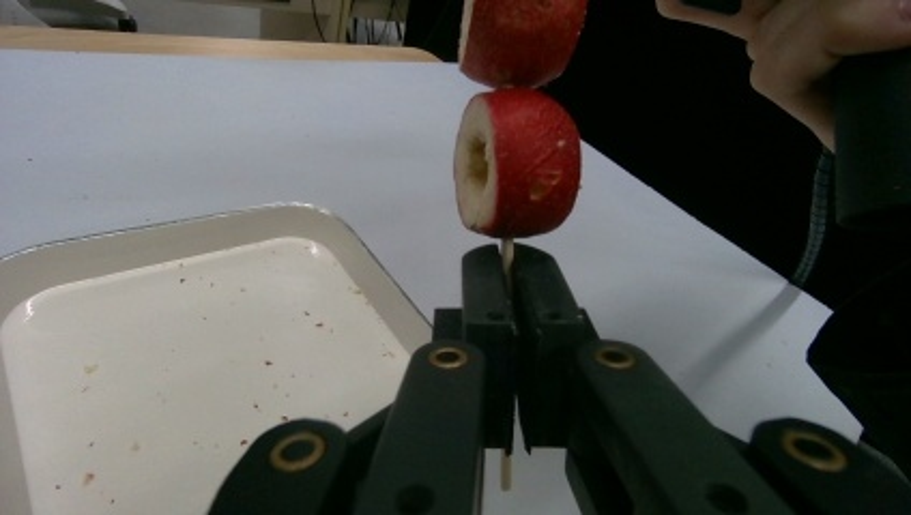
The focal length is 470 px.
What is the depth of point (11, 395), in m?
0.156
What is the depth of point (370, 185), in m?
0.316
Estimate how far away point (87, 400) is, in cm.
16.1
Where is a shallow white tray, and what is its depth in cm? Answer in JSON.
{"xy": [198, 329], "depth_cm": 19.4}
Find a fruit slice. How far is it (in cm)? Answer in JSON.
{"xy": [516, 142], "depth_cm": 8.2}
